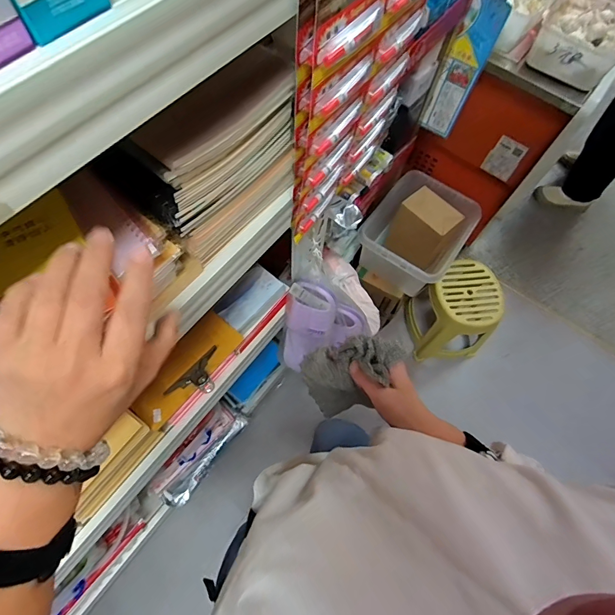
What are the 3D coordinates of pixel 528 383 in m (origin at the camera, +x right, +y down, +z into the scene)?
(0.957, 0.331, 1.649)

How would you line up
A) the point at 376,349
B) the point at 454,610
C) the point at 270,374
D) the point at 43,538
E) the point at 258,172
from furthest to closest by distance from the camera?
the point at 270,374 > the point at 258,172 > the point at 376,349 > the point at 43,538 > the point at 454,610

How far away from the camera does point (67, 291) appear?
0.664 ft

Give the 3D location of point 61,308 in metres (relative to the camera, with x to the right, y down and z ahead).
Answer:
(-0.129, 0.001, 0.199)

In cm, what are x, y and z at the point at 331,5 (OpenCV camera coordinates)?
(1.9, -24.4, 30.7)

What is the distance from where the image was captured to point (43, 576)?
0.739 feet

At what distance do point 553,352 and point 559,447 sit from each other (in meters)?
0.396

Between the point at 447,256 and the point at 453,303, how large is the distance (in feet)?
0.622

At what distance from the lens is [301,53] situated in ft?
1.099

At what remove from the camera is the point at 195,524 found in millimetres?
1358

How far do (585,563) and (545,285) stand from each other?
1.810 metres

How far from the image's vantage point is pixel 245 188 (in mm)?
466

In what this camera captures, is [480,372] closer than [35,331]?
No

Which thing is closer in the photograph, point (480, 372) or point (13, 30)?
point (13, 30)

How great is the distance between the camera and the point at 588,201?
6.351 feet

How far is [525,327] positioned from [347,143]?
1.452 metres

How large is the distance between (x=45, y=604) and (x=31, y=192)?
25.6cm

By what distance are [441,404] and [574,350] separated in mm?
595

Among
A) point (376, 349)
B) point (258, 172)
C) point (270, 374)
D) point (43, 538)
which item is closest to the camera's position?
point (43, 538)

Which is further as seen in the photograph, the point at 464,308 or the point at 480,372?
the point at 480,372

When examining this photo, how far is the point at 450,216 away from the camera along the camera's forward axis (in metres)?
1.162

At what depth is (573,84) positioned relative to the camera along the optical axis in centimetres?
100.4

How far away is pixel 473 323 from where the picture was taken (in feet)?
4.211
